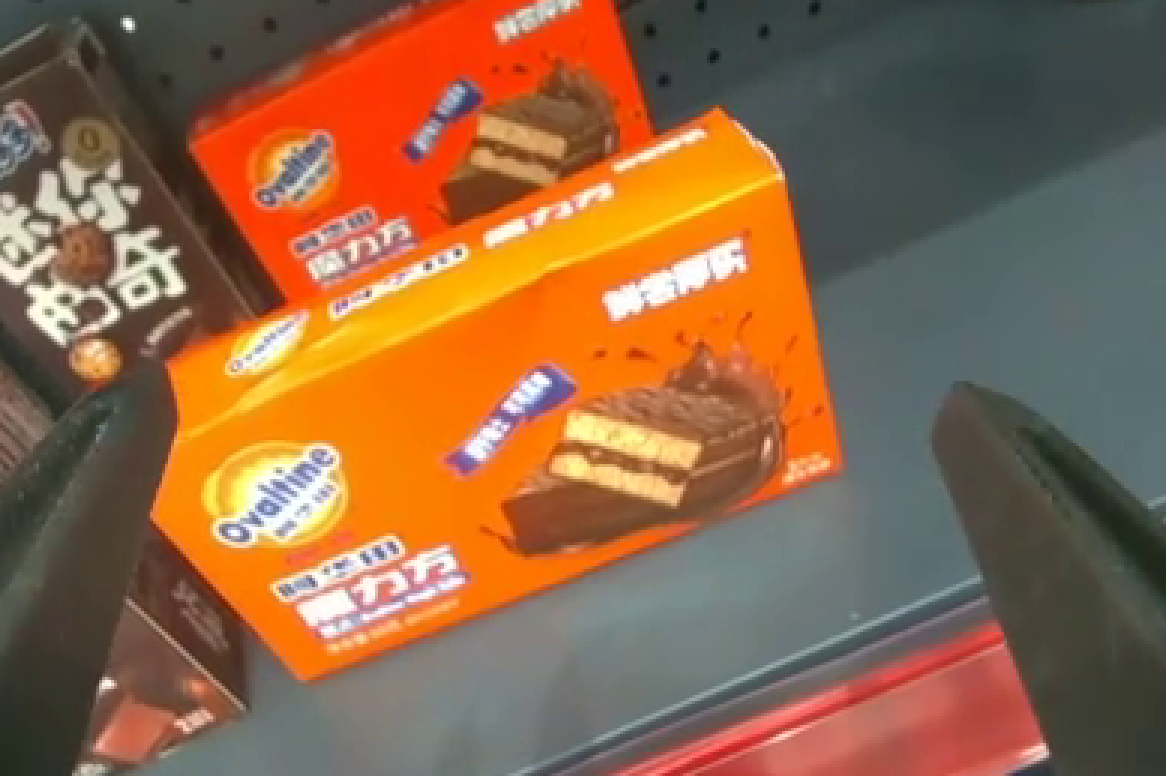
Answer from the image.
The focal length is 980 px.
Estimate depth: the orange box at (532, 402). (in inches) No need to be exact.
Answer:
10 in or so.
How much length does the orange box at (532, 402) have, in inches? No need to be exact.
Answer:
I'd say 7 in.
